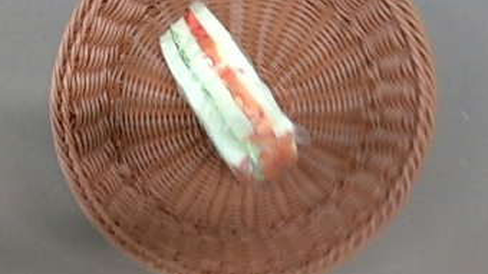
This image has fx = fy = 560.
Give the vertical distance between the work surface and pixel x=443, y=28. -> 0 millimeters.
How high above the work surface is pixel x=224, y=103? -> 107 millimeters.
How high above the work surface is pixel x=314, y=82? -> 21 millimeters.
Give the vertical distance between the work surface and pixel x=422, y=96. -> 59 millimeters.
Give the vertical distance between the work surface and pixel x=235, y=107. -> 112 millimeters.
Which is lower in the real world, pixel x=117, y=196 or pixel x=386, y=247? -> Pixel x=386, y=247.
